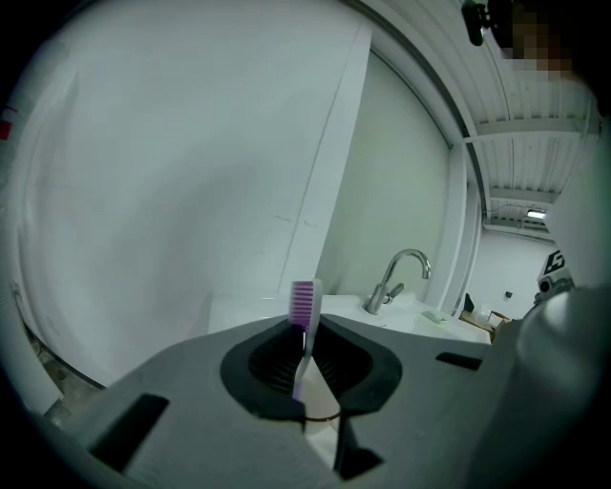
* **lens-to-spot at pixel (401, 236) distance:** 78.7 cm
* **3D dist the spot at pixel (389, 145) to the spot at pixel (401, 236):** 53.9 cm
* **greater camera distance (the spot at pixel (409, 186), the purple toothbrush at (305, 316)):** the spot at pixel (409, 186)
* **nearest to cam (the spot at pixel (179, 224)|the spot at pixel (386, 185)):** the spot at pixel (179, 224)
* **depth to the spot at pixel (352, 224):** 61.6 cm
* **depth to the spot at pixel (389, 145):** 65.4 cm
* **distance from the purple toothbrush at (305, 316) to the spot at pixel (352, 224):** 58.6 cm
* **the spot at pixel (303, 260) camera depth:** 37.5 cm
